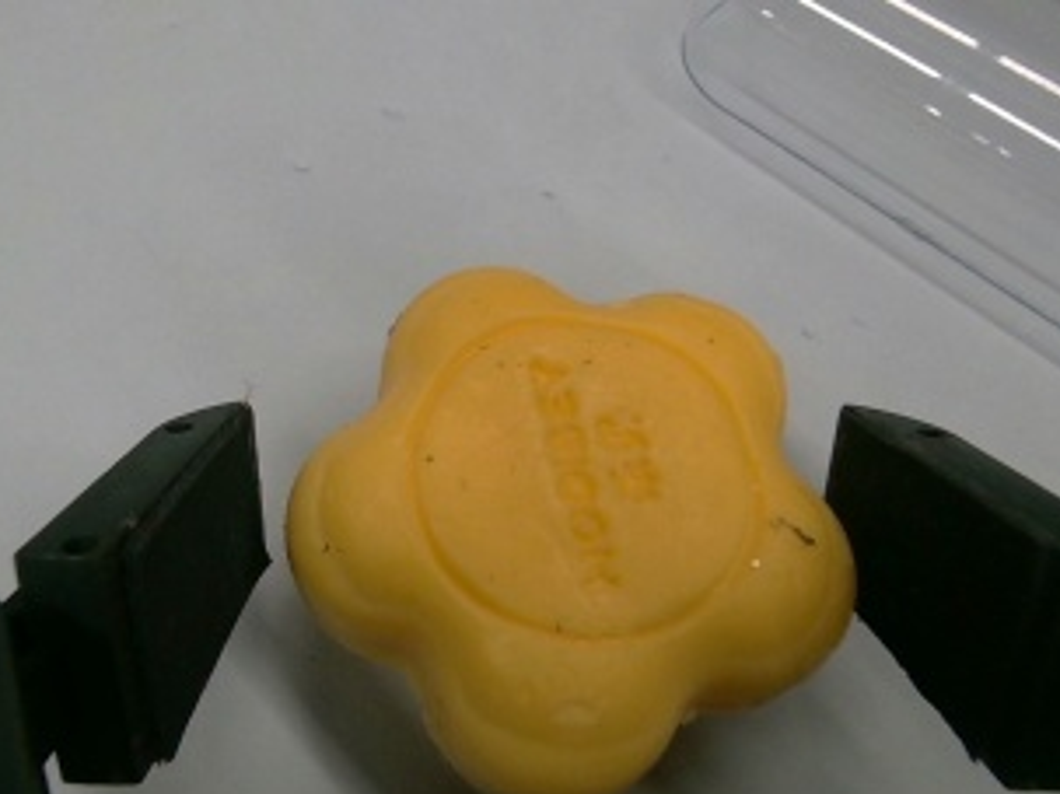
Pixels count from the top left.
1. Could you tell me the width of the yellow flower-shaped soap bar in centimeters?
It's about 6.1 cm across.
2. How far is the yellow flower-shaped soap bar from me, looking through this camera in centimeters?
About 8.0 cm.
